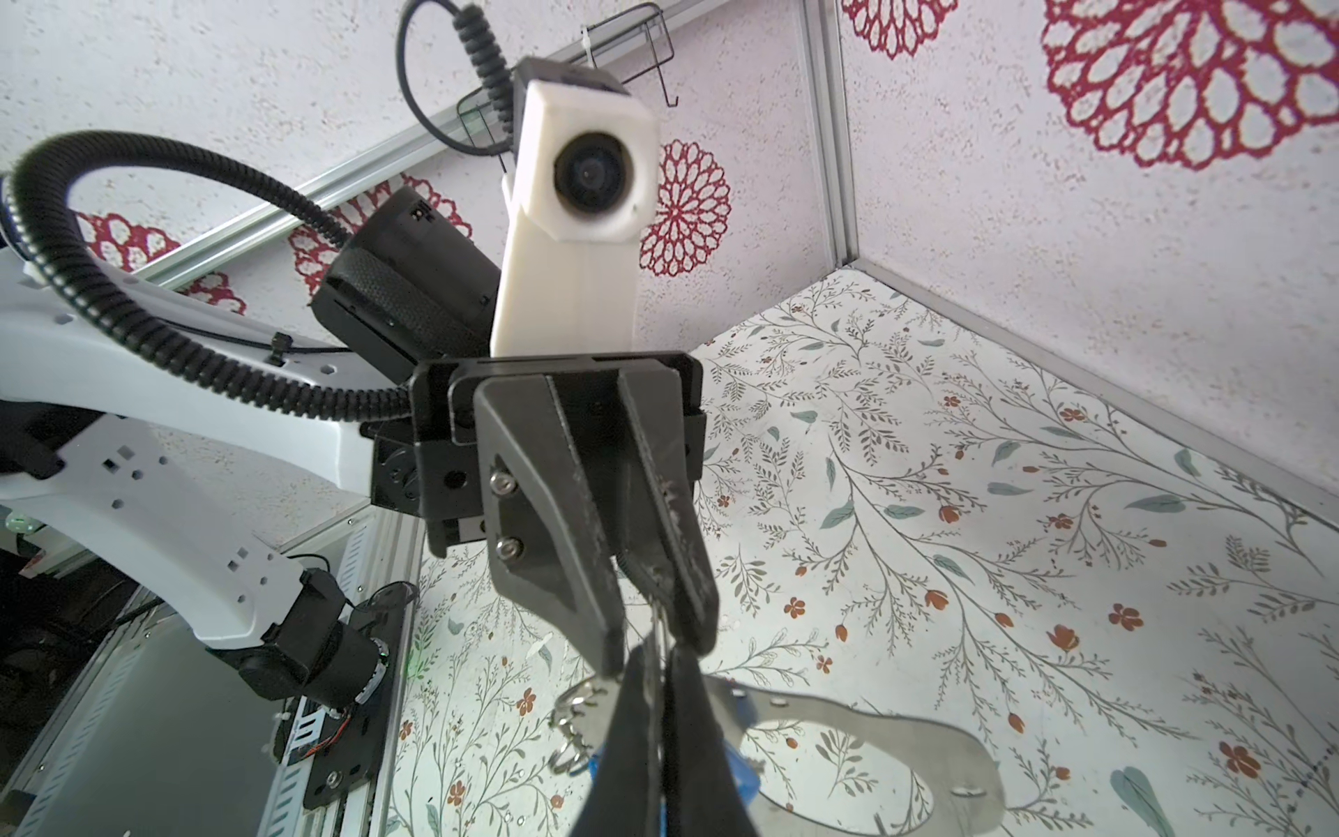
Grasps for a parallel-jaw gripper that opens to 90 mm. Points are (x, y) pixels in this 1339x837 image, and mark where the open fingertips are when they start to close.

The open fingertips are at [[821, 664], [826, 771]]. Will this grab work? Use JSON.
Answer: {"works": true}

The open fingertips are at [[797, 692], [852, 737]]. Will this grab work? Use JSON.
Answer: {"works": false, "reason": "blocked"}

